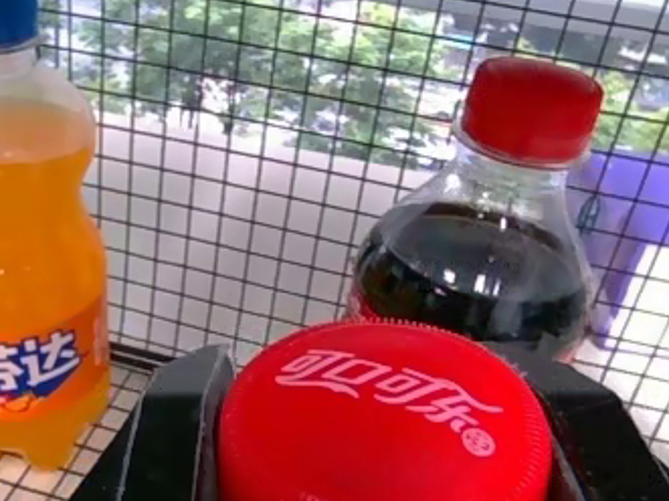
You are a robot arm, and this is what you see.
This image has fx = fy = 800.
Question: Depth difference? point column 9, row 61 vs. point column 267, row 463. No need to be exact.
Answer: 179 mm

Question: Quick one: point column 223, row 455 or point column 63, row 120, which is farther out from the camera?
Answer: Point column 63, row 120

Question: how far apart point column 623, row 421 and point column 290, row 477
No need to be exact.
Answer: 31 mm

Question: I want to know how far point column 623, row 421 is from the camera. No need to be exact.
Answer: 75 mm

